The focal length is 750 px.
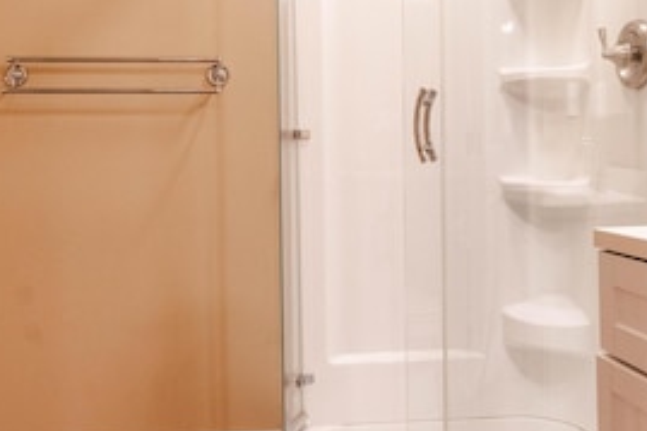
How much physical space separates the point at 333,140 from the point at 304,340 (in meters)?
0.62

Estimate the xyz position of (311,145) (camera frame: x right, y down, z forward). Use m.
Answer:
(-0.04, -0.22, 2.30)

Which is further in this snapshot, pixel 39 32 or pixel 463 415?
pixel 39 32

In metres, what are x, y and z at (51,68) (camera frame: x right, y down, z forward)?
(-0.82, -0.44, 2.20)

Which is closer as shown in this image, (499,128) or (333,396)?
(499,128)

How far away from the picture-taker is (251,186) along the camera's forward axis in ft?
7.56

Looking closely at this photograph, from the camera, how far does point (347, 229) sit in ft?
7.66

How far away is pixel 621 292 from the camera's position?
110cm

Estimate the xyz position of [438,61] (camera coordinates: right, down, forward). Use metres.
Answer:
(0.28, -0.38, 1.80)

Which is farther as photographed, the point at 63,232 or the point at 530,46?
the point at 63,232

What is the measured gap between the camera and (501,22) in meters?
1.74

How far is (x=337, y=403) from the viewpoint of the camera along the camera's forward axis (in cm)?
232

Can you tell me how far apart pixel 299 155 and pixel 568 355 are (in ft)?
3.09

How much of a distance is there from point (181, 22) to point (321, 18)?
427 mm

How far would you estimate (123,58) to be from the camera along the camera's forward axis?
221 centimetres

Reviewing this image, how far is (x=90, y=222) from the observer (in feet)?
7.43

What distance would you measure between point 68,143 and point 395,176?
985mm

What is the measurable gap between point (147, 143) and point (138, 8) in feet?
1.34

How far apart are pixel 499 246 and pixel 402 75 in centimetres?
54

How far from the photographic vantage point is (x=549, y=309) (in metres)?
1.89

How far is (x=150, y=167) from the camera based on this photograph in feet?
7.43
